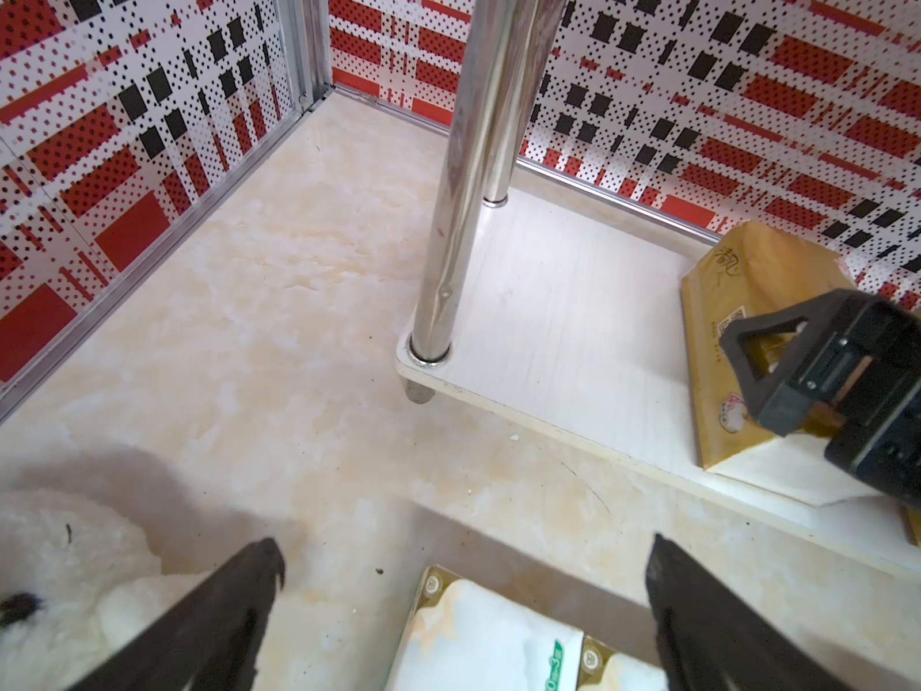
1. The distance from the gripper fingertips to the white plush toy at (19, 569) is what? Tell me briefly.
Around 7.8 in, I'd say.
